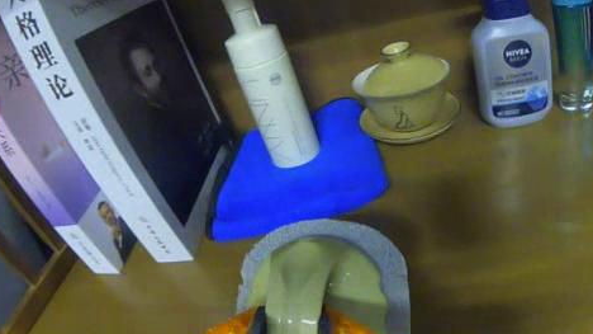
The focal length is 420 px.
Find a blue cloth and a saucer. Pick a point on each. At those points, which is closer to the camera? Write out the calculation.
Blue cloth: pixel (269, 196), depth ≈ 29.5 cm
Saucer: pixel (375, 132), depth ≈ 33.6 cm
Comparison: 29.5 < 33.6
Answer: blue cloth
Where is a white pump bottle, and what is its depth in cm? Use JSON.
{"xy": [257, 52], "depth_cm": 29.0}
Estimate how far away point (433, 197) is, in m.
0.274
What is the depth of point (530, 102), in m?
0.291
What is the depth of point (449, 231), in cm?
24.3
